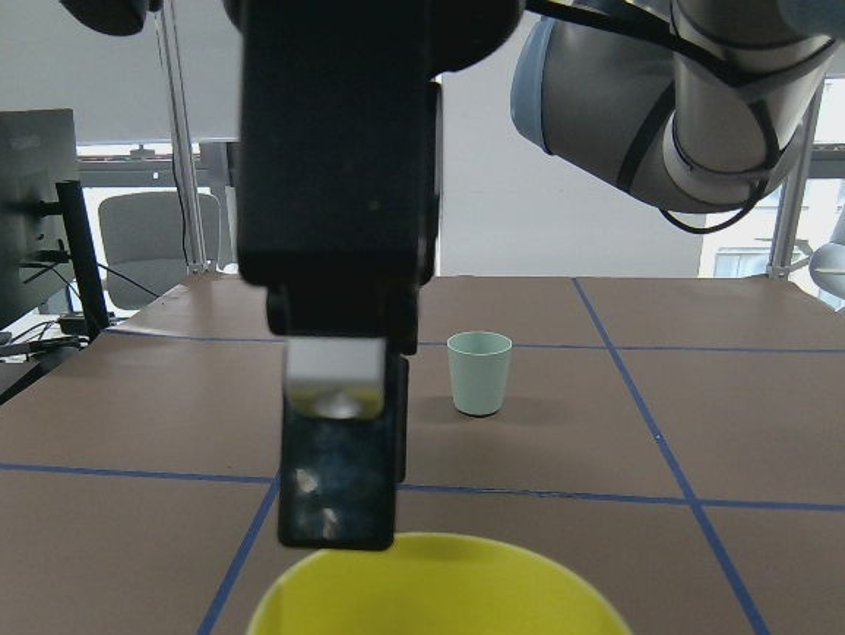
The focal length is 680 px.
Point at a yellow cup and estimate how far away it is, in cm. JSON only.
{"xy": [440, 618], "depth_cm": 18.5}
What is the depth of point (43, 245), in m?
1.192
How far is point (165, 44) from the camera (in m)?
1.301
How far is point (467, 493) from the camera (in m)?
0.657
